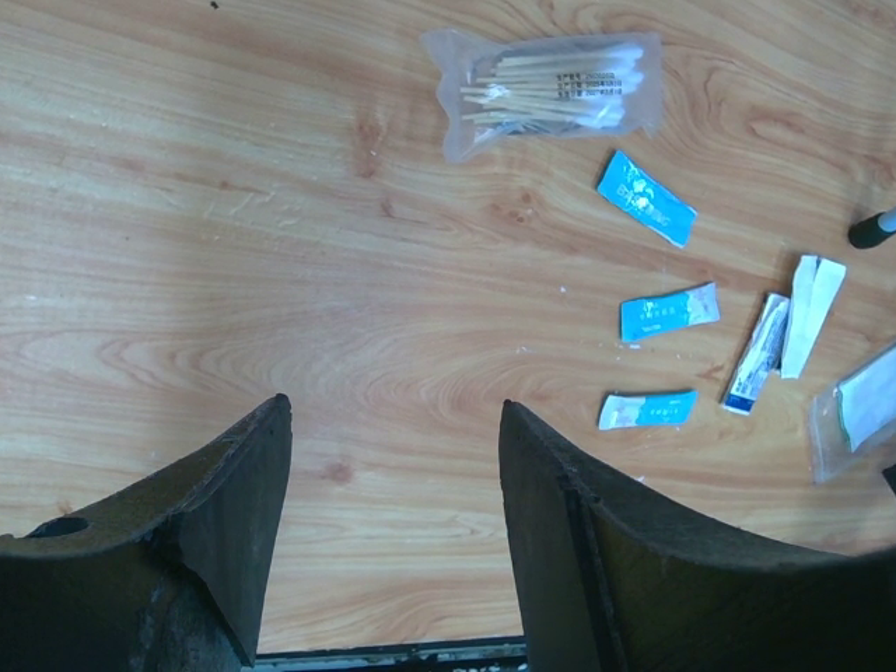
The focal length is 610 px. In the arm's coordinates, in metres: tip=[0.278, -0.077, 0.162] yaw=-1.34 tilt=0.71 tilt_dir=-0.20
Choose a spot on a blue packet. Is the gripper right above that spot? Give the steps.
Blue packet: at (641, 196)
Going straight down, the gripper lands at: (283, 300)
Error right in the image ≈ 0.203 m
Error up in the image ≈ 0.050 m
Image right, in the arm's axes = (cos(yaw), sin(yaw)) = (cos(-1.34), sin(-1.34)) = (0.229, -0.973)
Image up, in the arm's axes = (-sin(yaw), cos(yaw)) = (0.973, 0.229)
Move = error right × image right + error up × image up = 0.203 × (0.229, -0.973) + 0.050 × (0.973, 0.229) = (0.095, -0.186) m
New position = tip + move = (0.278, -0.077) + (0.095, -0.186) = (0.373, -0.263) m
Length of the move = √(0.095² + (-0.186)²) = 0.209 m
Lined up (within 0.02 m)? 0.209 ≥ 0.02, so no
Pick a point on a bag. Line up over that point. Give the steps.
Bag: at (567, 87)
Going straight down, the gripper lands at: (283, 300)
Error right in the image ≈ 0.134 m
Error up in the image ≈ 0.101 m
Image right, in the arm's axes = (cos(yaw), sin(yaw)) = (cos(-1.34), sin(-1.34)) = (0.229, -0.973)
Image up, in the arm's axes = (-sin(yaw), cos(yaw)) = (0.973, 0.229)
Move = error right × image right + error up × image up = 0.134 × (0.229, -0.973) + 0.101 × (0.973, 0.229) = (0.129, -0.107) m
New position = tip + move = (0.278, -0.077) + (0.129, -0.107) = (0.407, -0.184) m
Length of the move = √(0.129² + (-0.107)²) = 0.168 m
Lined up already (within 0.02 m)? 0.168 ≥ 0.02, so no
